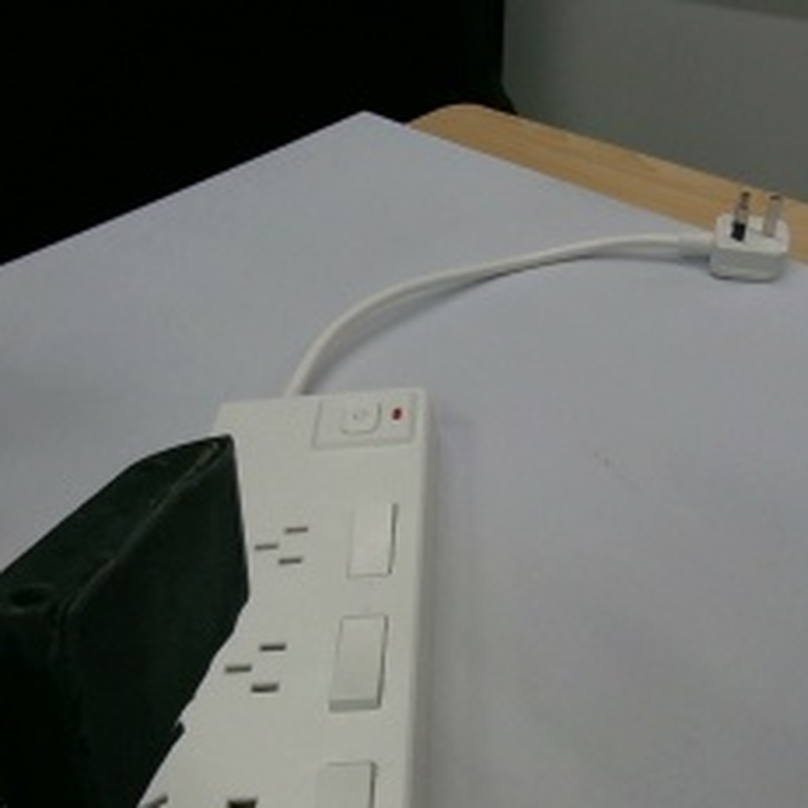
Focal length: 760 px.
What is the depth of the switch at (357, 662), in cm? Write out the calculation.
Real size ~ 2.7 cm
Opposite edges: (354, 713), (361, 618)
Size in pixels = sqrt((361 - 354)**2 + (713 - 618)**2) = 95 px
Depth = focal length * real size / size in pixels = 760 * 2.7 / 95 = 21.6 cm
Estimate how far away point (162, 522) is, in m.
0.076
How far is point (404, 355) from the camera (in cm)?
35.9
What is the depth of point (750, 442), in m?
0.298
